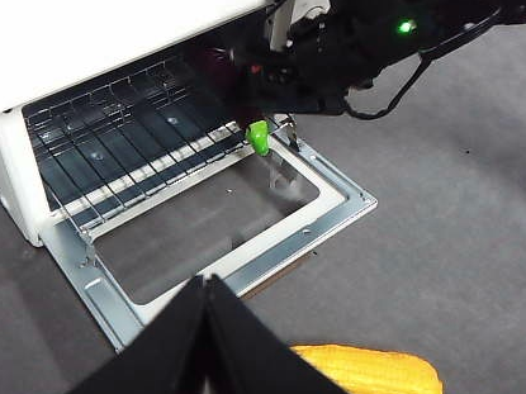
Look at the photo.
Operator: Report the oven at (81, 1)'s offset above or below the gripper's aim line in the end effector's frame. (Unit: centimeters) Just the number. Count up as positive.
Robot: 3.9
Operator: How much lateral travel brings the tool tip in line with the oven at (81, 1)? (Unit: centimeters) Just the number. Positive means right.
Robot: -10.8
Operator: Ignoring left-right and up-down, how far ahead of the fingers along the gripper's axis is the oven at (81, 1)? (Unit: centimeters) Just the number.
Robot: 41.7
